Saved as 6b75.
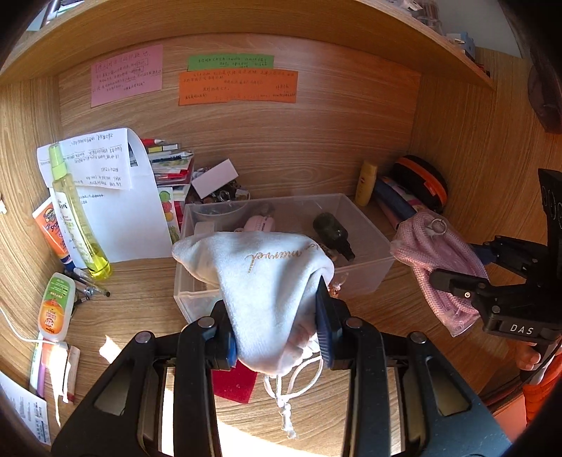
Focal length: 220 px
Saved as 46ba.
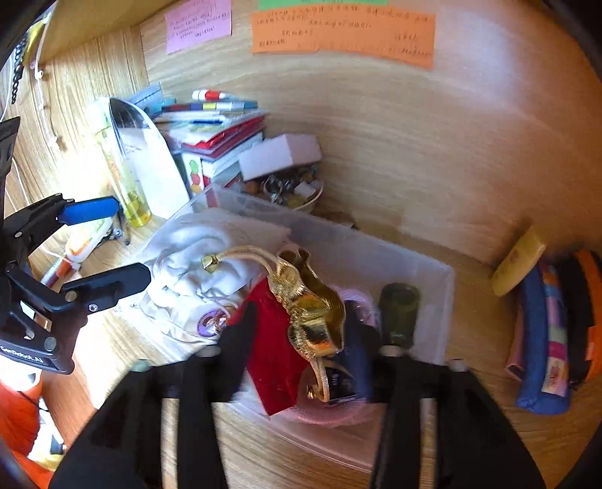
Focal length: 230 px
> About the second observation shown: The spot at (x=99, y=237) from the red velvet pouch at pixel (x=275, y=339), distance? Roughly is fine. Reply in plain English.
0.37 metres
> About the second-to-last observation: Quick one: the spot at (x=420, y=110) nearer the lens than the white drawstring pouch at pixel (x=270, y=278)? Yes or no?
No.
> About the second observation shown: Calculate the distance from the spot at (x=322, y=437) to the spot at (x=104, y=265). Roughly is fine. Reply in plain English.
Around 0.36 metres, point to point.
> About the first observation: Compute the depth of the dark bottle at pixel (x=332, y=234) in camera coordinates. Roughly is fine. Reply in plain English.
About 0.33 metres from the camera.
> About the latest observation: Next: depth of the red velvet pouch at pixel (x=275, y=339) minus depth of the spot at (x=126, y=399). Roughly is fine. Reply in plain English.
The red velvet pouch at pixel (x=275, y=339) is farther by 0.07 metres.
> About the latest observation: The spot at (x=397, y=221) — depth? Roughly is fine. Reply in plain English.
Around 0.28 metres.
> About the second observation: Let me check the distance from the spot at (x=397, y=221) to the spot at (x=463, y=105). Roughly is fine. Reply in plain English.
That's roughly 0.17 metres.
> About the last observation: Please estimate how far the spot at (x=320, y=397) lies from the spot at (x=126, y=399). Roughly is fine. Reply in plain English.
It's about 0.11 metres.
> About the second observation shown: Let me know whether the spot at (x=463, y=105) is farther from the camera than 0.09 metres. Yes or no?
Yes.
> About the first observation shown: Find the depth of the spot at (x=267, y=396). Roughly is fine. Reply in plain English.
Looks like 0.17 metres.
